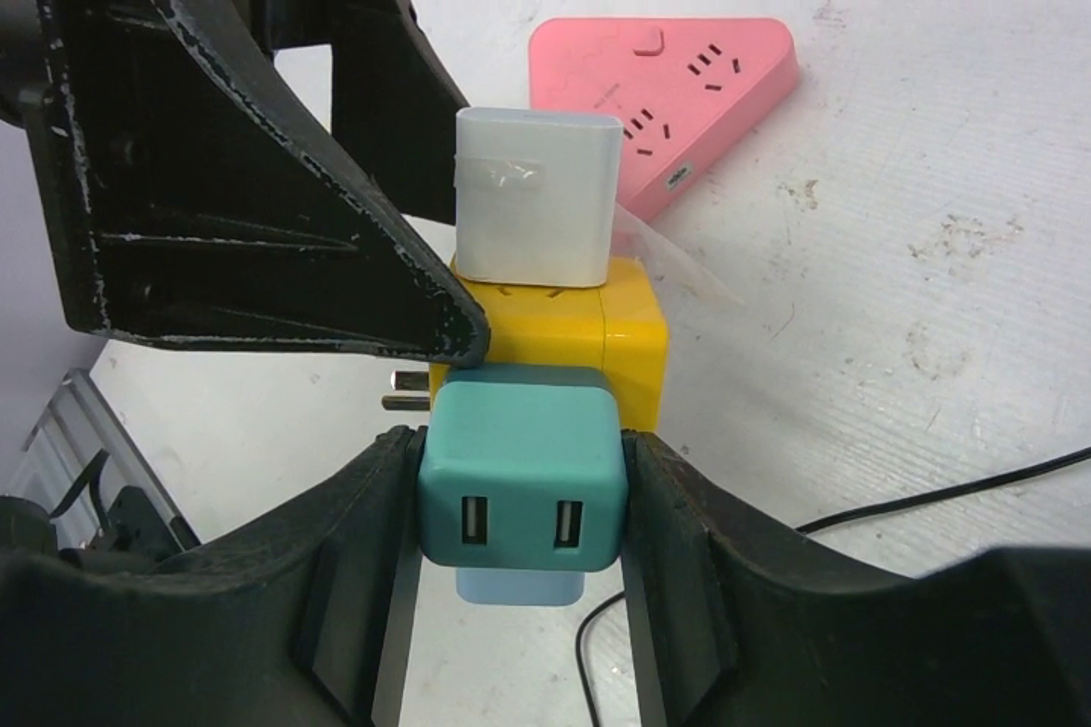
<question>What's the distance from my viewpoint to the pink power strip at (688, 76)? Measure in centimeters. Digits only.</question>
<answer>30.7</answer>
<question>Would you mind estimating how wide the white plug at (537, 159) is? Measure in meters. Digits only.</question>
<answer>0.040</answer>
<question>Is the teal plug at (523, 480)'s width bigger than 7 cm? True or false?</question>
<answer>false</answer>
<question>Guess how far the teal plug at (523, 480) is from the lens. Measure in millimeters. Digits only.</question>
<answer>121</answer>
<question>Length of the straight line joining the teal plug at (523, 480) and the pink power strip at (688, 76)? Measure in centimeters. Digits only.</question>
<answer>25.4</answer>
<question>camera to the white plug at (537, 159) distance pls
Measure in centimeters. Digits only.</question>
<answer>16.2</answer>
